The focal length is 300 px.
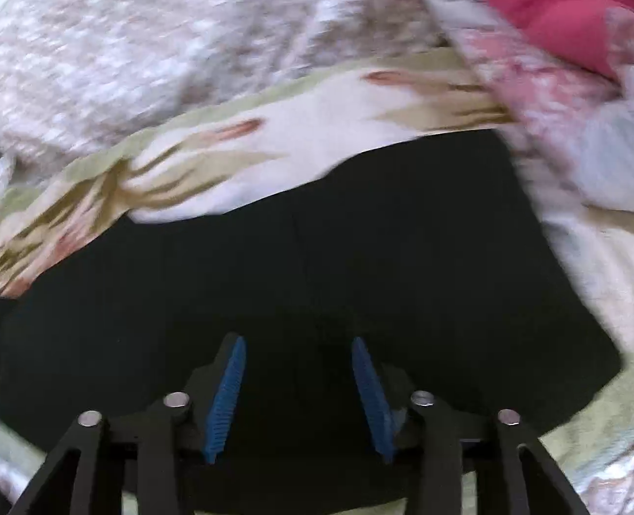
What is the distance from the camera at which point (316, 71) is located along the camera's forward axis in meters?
0.38

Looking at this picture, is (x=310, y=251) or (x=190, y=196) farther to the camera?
(x=190, y=196)

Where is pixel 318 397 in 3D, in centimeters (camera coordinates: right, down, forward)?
(0.2, 6.4, 12.8)

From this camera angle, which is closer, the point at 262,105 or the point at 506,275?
the point at 506,275

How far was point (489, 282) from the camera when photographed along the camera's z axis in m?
0.12

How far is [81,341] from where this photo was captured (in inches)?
7.20

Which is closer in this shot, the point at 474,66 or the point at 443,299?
the point at 443,299

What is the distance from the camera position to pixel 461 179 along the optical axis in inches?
5.67

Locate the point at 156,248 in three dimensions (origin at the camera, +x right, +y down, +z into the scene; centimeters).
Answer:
(-12.6, -0.7, 21.4)

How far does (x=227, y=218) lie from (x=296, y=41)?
317 mm

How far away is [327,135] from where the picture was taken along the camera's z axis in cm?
26.3

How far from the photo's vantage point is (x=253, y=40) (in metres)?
0.34

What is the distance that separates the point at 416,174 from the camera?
155 millimetres

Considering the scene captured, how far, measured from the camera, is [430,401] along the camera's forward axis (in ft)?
0.25

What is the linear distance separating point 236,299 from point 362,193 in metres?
0.09

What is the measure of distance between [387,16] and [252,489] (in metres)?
0.53

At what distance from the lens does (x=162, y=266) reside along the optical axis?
20.2 cm

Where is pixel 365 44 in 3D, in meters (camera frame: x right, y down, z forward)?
(0.078, -0.319, 0.365)

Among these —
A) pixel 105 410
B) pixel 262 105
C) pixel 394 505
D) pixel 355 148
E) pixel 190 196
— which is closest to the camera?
pixel 394 505

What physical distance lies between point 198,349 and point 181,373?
19 millimetres

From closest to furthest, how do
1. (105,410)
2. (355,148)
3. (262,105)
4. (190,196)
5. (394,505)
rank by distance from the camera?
1. (394,505)
2. (105,410)
3. (355,148)
4. (190,196)
5. (262,105)

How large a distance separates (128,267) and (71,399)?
0.12 meters

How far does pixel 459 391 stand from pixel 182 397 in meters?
0.10
